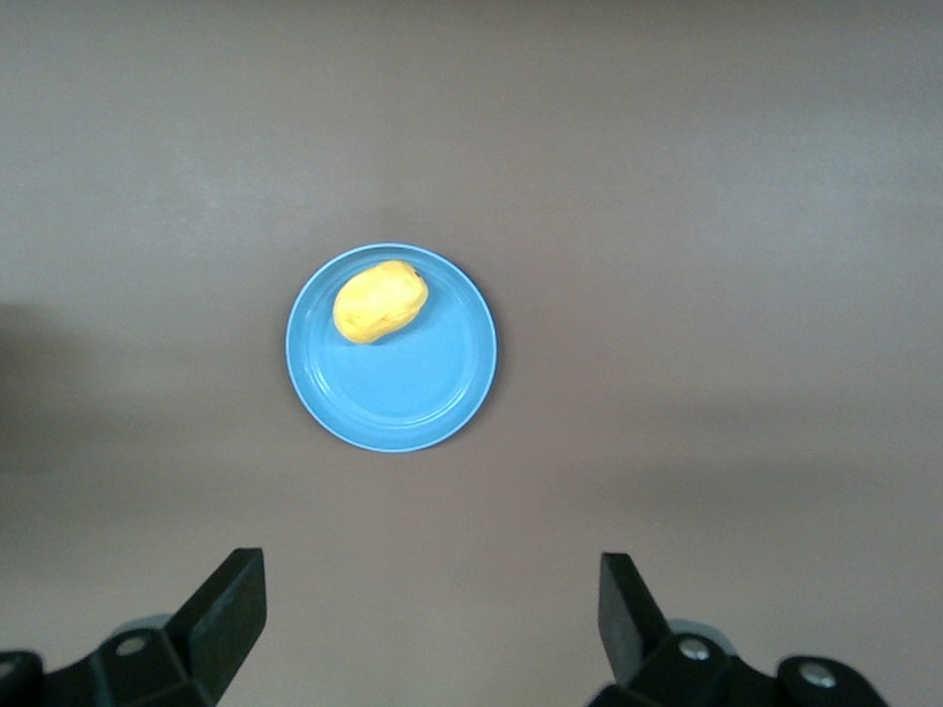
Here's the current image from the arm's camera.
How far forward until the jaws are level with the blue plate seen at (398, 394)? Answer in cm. approximately 39.6 cm
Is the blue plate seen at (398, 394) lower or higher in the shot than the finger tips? higher
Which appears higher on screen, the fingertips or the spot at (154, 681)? the fingertips
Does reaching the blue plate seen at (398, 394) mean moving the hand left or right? left
